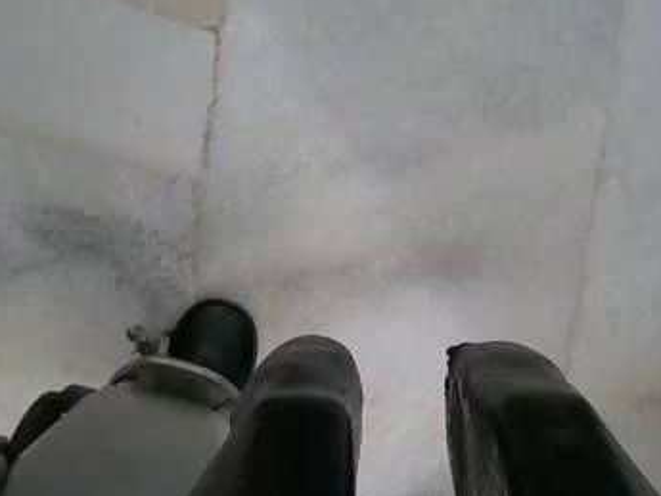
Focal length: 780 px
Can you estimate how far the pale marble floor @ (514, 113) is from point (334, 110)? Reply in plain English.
Estimated: 146 millimetres.
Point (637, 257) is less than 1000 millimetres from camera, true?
Yes
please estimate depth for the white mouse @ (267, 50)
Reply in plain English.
I don't see the white mouse anywhere in the frame.
